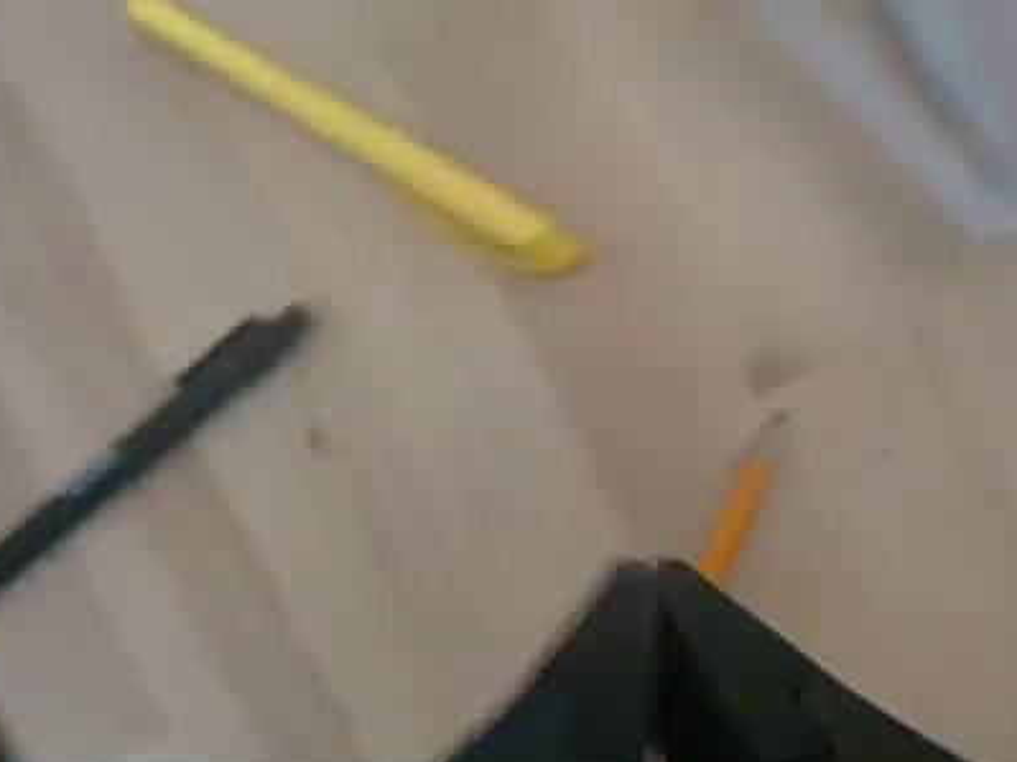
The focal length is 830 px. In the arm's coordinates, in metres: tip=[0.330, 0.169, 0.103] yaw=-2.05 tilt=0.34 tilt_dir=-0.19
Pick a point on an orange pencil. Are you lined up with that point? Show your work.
Orange pencil: pixel (748, 485)
Going straight down, the gripper lands at: (656, 514)
Offset right in the picture ≈ 0.024 m
Offset up in the picture ≈ 0.008 m
Picture right, in the arm's axes = (cos(yaw), sin(yaw)) = (cos(-2.05), sin(-2.05)) = (-0.461, -0.887)
Picture up, in the arm's axes = (-sin(yaw), cos(yaw)) = (0.887, -0.461)
Move = offset right × picture right + offset up × picture up = 0.024 × (-0.461, -0.887) + 0.008 × (0.887, -0.461) = (-0.004, -0.025) m
Target = tip + move = (0.330, 0.169) + (-0.004, -0.025) = (0.326, 0.144) m
Length of the move = √((-0.004)² + (-0.025)²) = 0.025 m
Lined up (within 0.02 m)? 0.025 ≥ 0.02, so no
